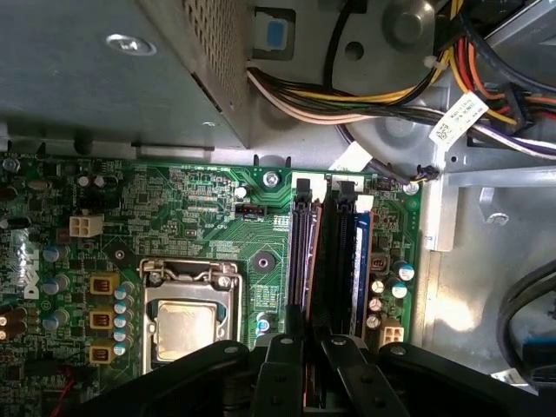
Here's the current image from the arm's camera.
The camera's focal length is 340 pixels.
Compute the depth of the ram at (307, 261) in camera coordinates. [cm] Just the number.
15.8
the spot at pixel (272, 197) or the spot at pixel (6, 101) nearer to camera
spot at pixel (6, 101)
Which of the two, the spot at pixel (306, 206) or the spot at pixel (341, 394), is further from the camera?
spot at pixel (306, 206)
